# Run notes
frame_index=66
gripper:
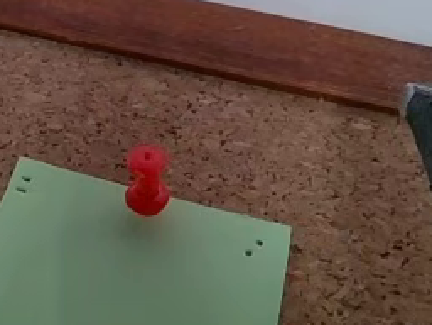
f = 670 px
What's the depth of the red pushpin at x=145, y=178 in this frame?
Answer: That's 4.7 inches.
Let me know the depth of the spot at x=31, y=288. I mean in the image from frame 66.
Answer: About 4.5 inches.
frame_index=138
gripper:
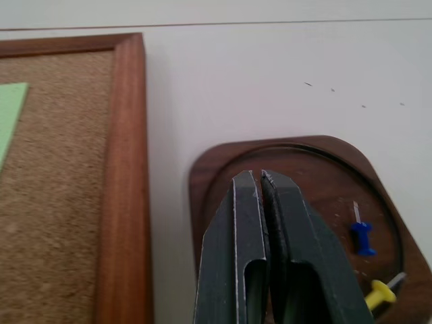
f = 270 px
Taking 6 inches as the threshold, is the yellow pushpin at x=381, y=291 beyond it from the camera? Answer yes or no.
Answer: No
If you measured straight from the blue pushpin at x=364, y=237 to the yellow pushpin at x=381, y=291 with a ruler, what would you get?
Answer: Looks like 0.9 inches.
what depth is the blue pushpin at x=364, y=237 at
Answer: That's 4.6 inches.
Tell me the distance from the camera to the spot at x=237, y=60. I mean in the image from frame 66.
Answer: It's roughly 5.6 inches from the lens.
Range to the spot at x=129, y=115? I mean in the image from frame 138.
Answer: The spot at x=129, y=115 sits about 5.8 inches away.
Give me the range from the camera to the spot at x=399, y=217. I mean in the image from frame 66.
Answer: It's about 5.1 inches away.
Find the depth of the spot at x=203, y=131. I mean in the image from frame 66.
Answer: Maybe 5.3 inches.
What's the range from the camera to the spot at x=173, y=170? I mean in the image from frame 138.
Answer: That's 5.3 inches.
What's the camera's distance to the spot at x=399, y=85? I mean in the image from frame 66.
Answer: Looks like 5.6 inches.
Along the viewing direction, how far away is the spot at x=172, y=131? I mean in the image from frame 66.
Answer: 5.2 inches or so.
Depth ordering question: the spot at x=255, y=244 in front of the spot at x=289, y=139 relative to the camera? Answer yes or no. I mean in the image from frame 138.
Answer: Yes
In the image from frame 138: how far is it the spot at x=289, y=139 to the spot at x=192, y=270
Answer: It's about 3.4 inches.
